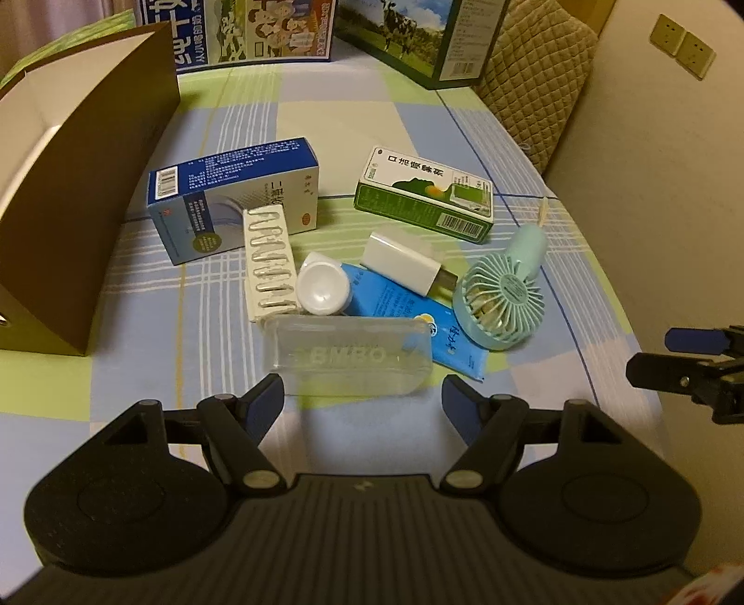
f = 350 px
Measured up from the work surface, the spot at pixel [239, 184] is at 0.058 metres.
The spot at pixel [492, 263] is 0.038 metres above the work surface.
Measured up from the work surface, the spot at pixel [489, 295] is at 0.037 metres.
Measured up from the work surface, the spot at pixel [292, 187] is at 0.045 metres.
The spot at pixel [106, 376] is 0.000 metres above the work surface.
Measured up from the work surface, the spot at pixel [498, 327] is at 0.028 metres.
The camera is 0.211 metres above the work surface.
